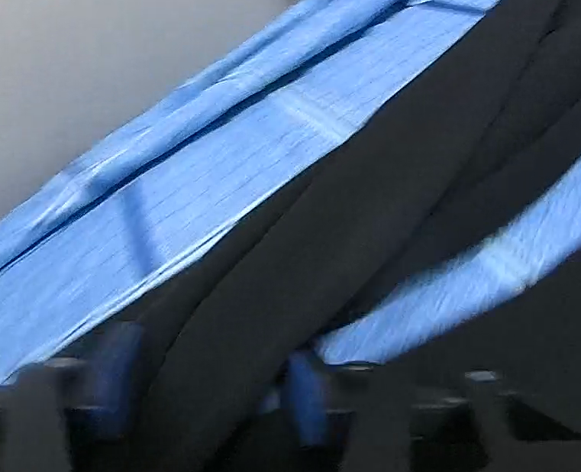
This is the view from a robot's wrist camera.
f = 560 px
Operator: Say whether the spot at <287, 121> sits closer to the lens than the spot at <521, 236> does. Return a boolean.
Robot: False
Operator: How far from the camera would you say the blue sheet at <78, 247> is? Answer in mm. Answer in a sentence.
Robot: The camera depth at the blue sheet at <78, 247> is 311mm.
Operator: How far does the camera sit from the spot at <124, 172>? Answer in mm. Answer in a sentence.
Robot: From the look of it, the spot at <124, 172> is 337mm from the camera.
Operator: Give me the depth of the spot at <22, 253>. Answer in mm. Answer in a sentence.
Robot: The z-distance from the camera to the spot at <22, 253> is 339mm.
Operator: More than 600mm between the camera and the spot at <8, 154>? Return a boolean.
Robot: False
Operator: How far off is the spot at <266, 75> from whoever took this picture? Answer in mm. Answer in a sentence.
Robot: The spot at <266, 75> is at a depth of 338mm.
